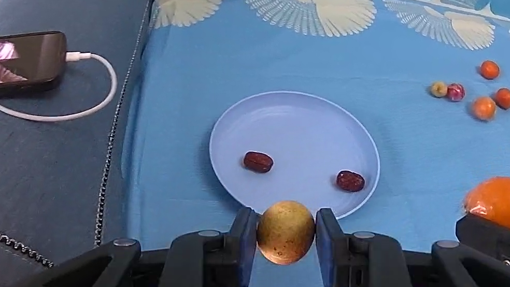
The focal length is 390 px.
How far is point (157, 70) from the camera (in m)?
0.527
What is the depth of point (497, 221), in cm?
16.7
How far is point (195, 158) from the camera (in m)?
0.436
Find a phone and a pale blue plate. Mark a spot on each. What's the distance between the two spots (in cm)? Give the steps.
Phone: pixel (5, 66), depth ≈ 25.9 cm
Pale blue plate: pixel (311, 139), depth ≈ 48.3 cm
Difference across the image ≈ 27.5 cm
Depth difference = 48.3 - 25.9 = 22.4 cm
Distance = √(difference across the image² + depth difference²) = √(27.5² + 22.4²) = 35.5 cm
